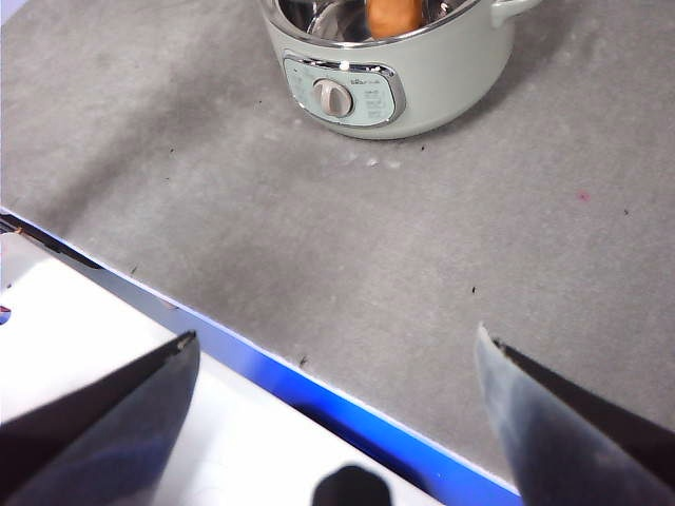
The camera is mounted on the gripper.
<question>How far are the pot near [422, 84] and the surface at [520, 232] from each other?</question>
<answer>6.2 inches</answer>
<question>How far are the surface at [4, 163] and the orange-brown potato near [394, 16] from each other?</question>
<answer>20.9 inches</answer>
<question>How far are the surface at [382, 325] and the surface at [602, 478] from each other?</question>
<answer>13.2 inches</answer>
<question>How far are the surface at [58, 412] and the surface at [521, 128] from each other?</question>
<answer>18.8 inches</answer>
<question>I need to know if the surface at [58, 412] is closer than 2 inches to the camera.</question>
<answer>nope</answer>
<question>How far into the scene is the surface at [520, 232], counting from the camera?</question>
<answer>16.8 inches</answer>
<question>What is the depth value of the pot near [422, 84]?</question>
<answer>16.5 inches</answer>
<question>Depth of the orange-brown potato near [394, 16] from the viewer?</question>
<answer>18.4 inches</answer>
